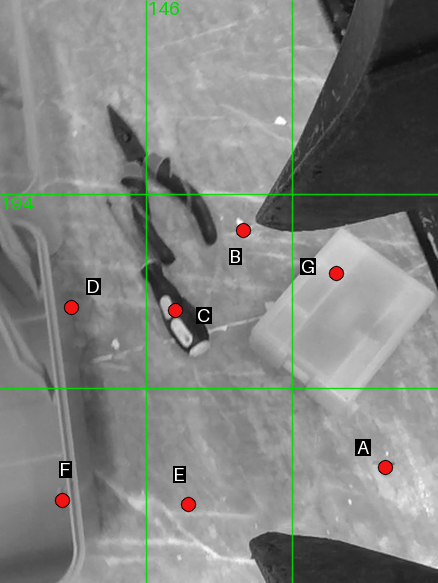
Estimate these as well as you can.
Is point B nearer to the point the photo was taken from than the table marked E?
No
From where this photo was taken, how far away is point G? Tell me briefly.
Point G sits about 36.9 cm away.
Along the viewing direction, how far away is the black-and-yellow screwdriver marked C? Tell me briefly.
That's 37.8 cm.
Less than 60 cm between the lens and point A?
Yes
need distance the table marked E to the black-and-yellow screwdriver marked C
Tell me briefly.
Roughly 14.1 cm in a straight line.
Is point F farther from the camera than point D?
No
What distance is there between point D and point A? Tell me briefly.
Just about 26.8 cm.
